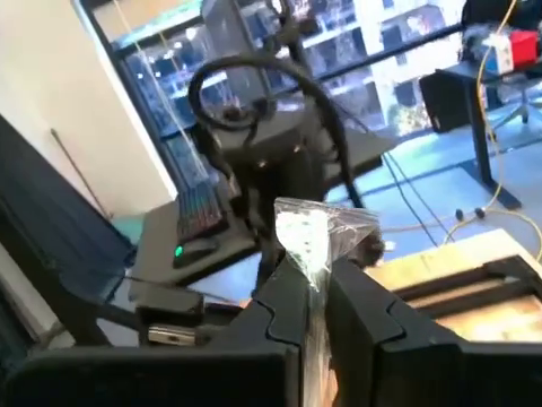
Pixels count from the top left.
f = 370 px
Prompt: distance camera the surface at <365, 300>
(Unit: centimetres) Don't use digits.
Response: seven centimetres

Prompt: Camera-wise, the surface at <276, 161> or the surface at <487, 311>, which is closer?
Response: the surface at <276, 161>

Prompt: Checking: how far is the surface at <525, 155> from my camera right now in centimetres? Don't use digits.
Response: two hundred fifty-six centimetres

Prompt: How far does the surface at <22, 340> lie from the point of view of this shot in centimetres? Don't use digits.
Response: two hundred fifty-one centimetres

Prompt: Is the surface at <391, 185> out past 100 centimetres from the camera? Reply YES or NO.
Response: YES

